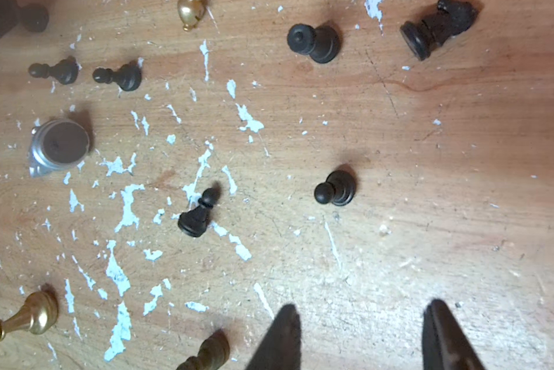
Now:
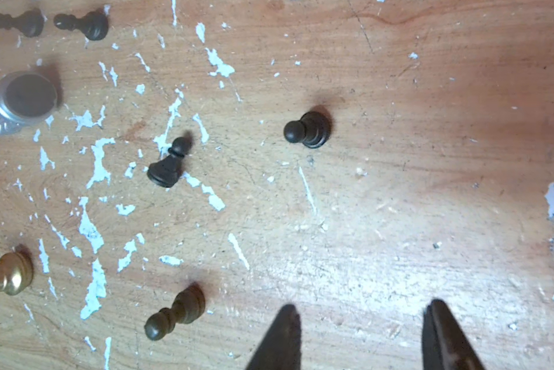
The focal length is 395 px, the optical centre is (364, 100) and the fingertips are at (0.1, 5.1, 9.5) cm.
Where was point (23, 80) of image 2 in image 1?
[60, 129]
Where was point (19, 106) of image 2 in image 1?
[55, 154]
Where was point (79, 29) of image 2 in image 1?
[115, 81]
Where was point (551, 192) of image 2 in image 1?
out of view
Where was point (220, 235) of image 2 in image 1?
[246, 284]
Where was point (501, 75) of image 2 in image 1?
[521, 145]
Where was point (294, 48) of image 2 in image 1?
[321, 108]
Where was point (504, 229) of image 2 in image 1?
[524, 292]
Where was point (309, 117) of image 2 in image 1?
[336, 177]
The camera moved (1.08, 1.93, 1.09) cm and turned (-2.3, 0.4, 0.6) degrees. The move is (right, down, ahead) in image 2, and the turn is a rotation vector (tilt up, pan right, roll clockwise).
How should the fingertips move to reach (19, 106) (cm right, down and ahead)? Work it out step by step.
In image 1: (55, 154)
Lens distortion: small, but non-square pixels can throw off triangulation
Depth by eye ~ 22.6 cm
Right of the camera = (x - centre x) * depth / focal length = (19 - 364) * 22.6 / 395 = -19.7 cm
Down from the camera = (y - centre y) * depth / focal length = (106 - 100) * 22.6 / 395 = 0.3 cm
From the fingertips = (right, down, depth) - fingertips = (-19.7, 0.3, 22.6) - (0.1, 5.1, 9.5) = (-19.8, -4.8, 13.1) cm
Is that point where the fingertips would close? no
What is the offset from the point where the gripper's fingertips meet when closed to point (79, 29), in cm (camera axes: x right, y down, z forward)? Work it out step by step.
In image 1: (115, 81)
Lens distortion: small, but non-square pixels can throw off triangulation
Depth by eye ~ 22.5 cm
Right of the camera ~ -16.2 cm
Down from the camera ~ -3.7 cm
From the fingertips = (right, down, depth) - fingertips = (-16.2, -3.7, 22.5) - (0.1, 5.1, 9.5) = (-16.3, -8.8, 13.0) cm
Is that point where the fingertips would close? no
